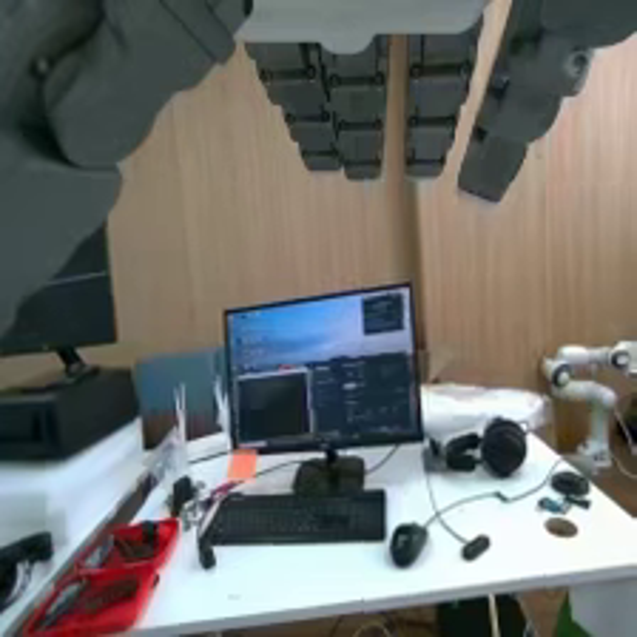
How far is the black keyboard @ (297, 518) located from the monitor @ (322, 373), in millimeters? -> Approximately 296 mm
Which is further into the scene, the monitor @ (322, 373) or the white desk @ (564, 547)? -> The monitor
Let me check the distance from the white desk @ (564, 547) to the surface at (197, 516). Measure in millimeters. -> Approximately 854 mm
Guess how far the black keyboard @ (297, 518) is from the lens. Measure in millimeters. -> Approximately 940 mm
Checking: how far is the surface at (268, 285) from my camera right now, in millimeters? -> Approximately 2831 mm
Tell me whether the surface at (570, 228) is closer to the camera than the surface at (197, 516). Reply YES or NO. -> NO
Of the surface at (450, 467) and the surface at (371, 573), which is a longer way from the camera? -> The surface at (450, 467)
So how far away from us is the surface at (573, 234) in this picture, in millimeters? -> Approximately 2618 mm
